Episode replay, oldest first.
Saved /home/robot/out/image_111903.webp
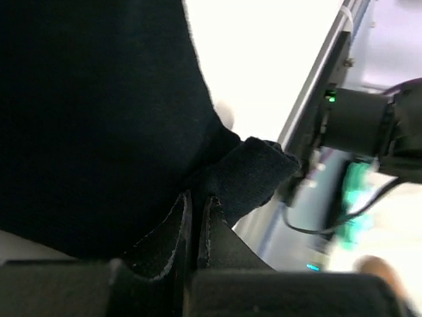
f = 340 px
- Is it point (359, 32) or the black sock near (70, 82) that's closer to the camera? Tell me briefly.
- It looks like the black sock near (70, 82) is nearer.
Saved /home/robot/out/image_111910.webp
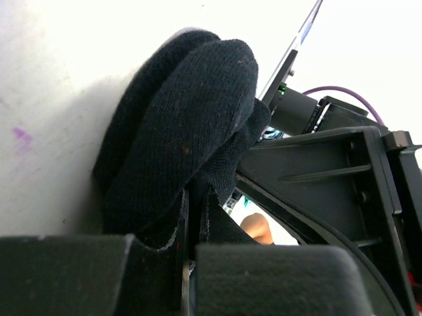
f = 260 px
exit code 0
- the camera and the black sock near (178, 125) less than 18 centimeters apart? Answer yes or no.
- yes
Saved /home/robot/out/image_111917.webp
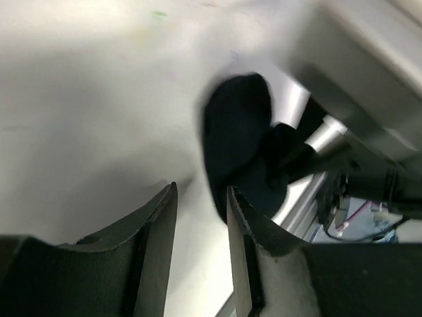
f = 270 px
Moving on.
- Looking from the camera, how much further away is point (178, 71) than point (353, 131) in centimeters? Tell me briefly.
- Around 4 centimeters deeper.
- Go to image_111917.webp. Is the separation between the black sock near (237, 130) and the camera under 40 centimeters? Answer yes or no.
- yes
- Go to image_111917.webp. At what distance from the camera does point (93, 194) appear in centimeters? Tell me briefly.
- Point (93, 194) sits about 12 centimeters away.
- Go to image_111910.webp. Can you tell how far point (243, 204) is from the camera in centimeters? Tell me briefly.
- Approximately 83 centimeters.
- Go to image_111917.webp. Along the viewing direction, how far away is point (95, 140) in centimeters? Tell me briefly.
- It's 12 centimeters away.
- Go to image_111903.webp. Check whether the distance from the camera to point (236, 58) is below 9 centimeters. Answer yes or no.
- no
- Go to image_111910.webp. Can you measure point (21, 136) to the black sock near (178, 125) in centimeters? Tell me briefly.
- I get 5 centimeters.
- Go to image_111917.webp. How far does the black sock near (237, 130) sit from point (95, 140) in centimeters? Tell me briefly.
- 10 centimeters or so.
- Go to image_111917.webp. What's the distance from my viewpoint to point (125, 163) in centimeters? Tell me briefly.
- Close to 14 centimeters.
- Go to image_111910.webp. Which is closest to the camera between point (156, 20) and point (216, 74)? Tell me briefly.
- It looks like point (156, 20) is nearer.
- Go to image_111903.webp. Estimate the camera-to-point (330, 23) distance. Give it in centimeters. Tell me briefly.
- Looks like 33 centimeters.
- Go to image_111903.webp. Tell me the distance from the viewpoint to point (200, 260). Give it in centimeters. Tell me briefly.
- Looks like 8 centimeters.
